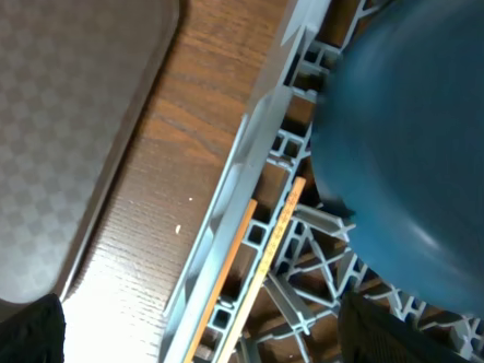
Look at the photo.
For this image, determine the depth of the large dark blue bowl located at (431,139). (Unit: centimeters) Return JSON.
Answer:
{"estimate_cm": 16.7}
Need to align with the large dark blue bowl located at (431,139): what's my horizontal and vertical correction in centimeters? Return JSON. Count right and down as positive.
Answer:
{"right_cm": 11.2, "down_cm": -2.5}
